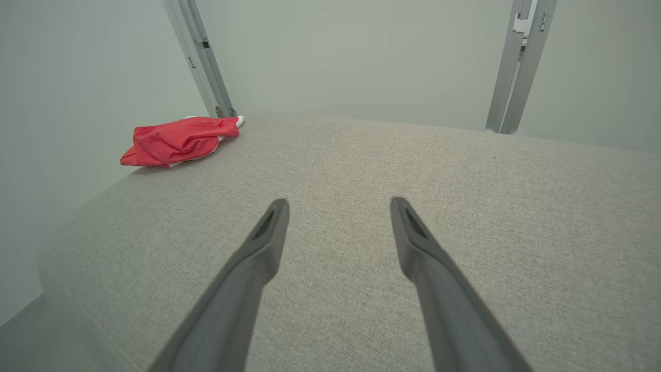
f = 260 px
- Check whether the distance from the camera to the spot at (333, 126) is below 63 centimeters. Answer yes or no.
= yes
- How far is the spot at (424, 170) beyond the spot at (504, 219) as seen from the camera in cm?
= 7.9
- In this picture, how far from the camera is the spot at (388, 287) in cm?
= 21.0
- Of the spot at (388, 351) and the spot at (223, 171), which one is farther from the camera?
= spot at (223, 171)
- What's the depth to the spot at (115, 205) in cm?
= 37.8
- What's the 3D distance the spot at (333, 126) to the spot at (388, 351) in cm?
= 38.5
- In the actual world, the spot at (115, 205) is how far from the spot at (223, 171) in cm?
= 17.0
